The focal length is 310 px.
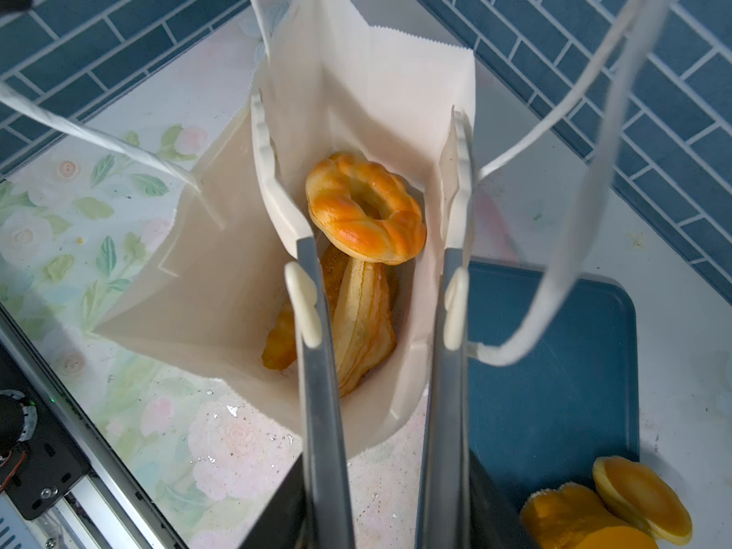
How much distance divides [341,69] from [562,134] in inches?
17.80

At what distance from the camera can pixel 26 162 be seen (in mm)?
456

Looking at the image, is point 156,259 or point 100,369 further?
point 100,369

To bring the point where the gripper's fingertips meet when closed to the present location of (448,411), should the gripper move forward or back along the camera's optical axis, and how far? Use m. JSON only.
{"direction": "back", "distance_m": 0.020}

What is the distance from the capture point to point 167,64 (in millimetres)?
488

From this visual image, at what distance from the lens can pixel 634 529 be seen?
280 mm

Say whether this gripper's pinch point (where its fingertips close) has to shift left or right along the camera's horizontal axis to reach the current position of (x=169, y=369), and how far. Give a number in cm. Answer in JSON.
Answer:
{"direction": "left", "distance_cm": 24.6}

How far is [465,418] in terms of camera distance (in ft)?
0.238

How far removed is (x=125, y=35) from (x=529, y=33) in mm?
575

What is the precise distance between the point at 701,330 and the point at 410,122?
0.523 meters

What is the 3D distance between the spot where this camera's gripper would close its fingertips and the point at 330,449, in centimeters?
3.1

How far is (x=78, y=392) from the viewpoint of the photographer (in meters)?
0.385

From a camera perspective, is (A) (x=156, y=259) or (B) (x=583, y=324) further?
(B) (x=583, y=324)

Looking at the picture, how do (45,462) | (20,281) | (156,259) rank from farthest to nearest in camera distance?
(20,281) > (45,462) > (156,259)

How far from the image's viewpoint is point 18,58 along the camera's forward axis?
42.1 centimetres

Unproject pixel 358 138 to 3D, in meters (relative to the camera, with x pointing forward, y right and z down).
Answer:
(0.232, -0.004, -0.093)

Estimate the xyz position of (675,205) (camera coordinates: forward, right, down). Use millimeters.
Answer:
(420, 439, -92)

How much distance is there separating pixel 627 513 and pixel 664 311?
26.2 centimetres

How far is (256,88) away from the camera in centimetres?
15.7

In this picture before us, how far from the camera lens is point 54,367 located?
39.1 cm

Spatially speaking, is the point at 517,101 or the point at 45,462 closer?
the point at 45,462

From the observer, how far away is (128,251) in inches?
16.67

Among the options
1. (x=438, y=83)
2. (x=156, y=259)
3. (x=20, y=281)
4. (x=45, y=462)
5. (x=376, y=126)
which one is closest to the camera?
(x=156, y=259)

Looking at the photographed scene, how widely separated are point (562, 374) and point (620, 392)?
8.1cm

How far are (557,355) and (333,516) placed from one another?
0.427 meters

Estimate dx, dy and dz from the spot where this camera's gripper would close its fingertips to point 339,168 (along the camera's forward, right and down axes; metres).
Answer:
(0.124, -0.021, -0.122)

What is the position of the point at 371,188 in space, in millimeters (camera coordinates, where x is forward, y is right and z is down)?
(213, 5, -54)
